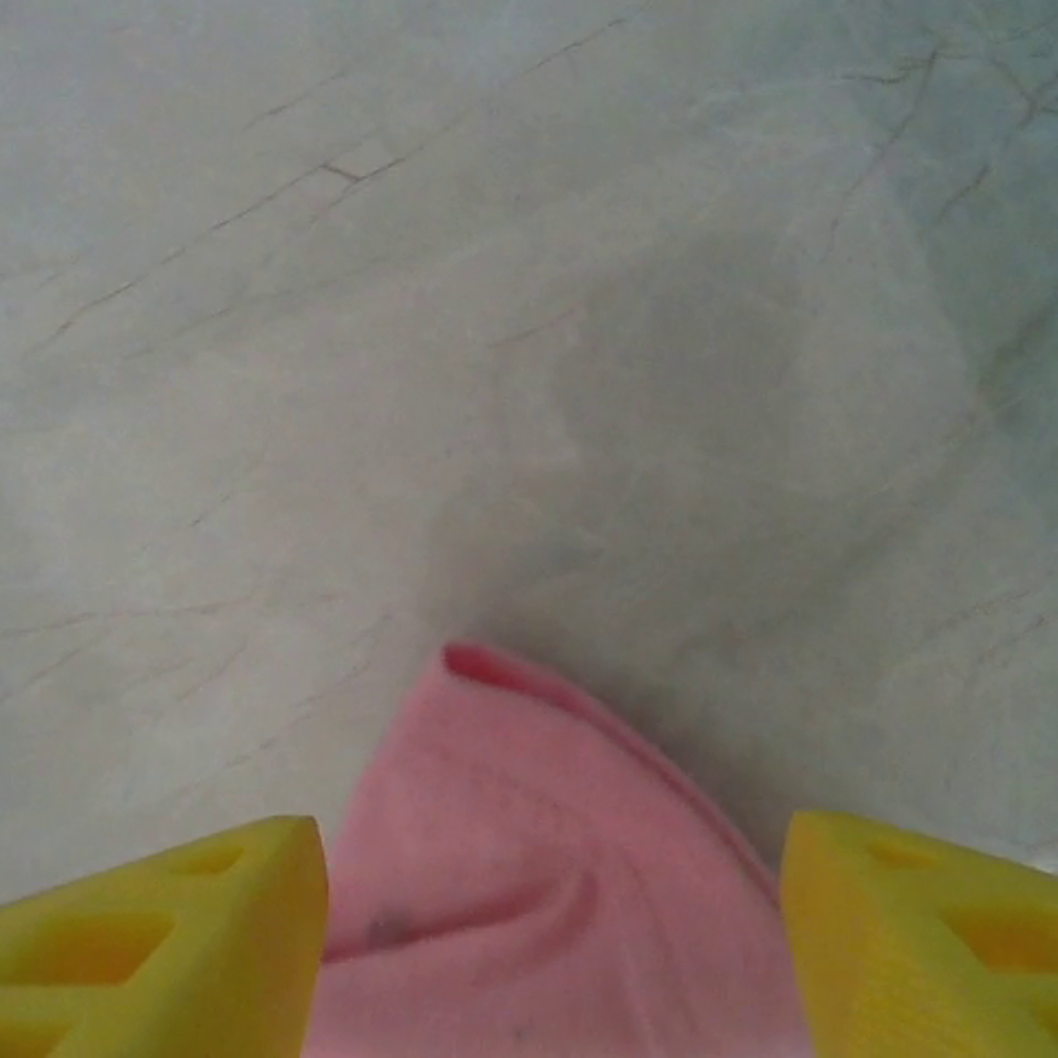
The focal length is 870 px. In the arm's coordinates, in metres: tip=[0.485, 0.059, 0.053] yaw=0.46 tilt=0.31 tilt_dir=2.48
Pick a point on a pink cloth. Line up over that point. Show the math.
Pink cloth: pixel (525, 772)
Going straight down, the gripper lands at: (580, 733)
Offset right in the image ≈ -0.009 m
Offset up in the image ≈ -0.007 m
Image right, in the arm's axes = (cos(yaw), sin(yaw)) = (cos(0.46), sin(0.46)) = (0.896, 0.444)
Image up, in the arm's axes = (-sin(yaw), cos(yaw)) = (-0.444, 0.896)
Move = offset right × image right + offset up × image up = -0.009 × (0.896, 0.444) + (-0.007) × (-0.444, 0.896) = (-0.005, -0.010) m
Goal = tip + move = (0.485, 0.059) + (-0.005, -0.010) = (0.480, 0.049) m
Distance to move = √((-0.005)² + (-0.010)²) = 0.011 m
Already lined up (within 0.02 m)? 0.011 < 0.02, so yes
